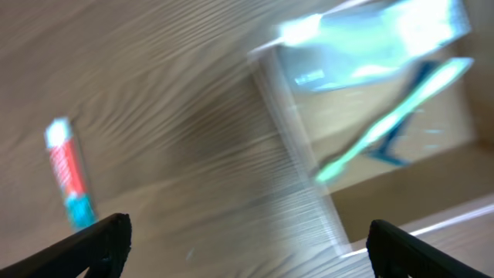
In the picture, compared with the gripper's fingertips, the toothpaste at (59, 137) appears higher.
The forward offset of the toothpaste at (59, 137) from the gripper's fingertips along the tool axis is 195 millimeters.
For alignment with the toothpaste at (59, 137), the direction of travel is left.
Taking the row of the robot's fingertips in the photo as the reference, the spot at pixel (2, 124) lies above it.
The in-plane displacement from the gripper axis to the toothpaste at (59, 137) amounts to 225 millimeters left and 56 millimeters down.
